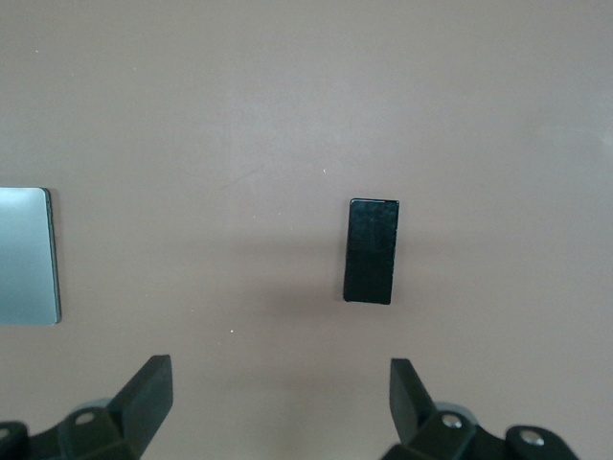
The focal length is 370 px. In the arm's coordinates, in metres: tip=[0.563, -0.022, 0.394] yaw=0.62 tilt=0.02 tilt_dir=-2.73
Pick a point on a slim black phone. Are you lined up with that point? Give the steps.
Slim black phone: pixel (374, 218)
Where the gripper would land: (303, 241)
Offset right in the image: about 0.105 m
Offset up in the image: about 0.034 m
Image right, in the arm's axes = (cos(yaw), sin(yaw)) = (cos(0.62), sin(0.62)) = (0.814, 0.581)
Image up, in the arm's axes = (-sin(yaw), cos(yaw)) = (-0.581, 0.814)
Move = offset right * image right + offset up * image up = 0.105 * (0.814, 0.581) + 0.034 * (-0.581, 0.814) = (0.066, 0.089) m
Goal = tip + move = (0.563, -0.022) + (0.066, 0.089) = (0.629, 0.067) m
Distance to move = sqrt(0.066^2 + 0.089^2) = 0.111 m
Lined up (within 0.02 m)? 0.111 >= 0.02, so no
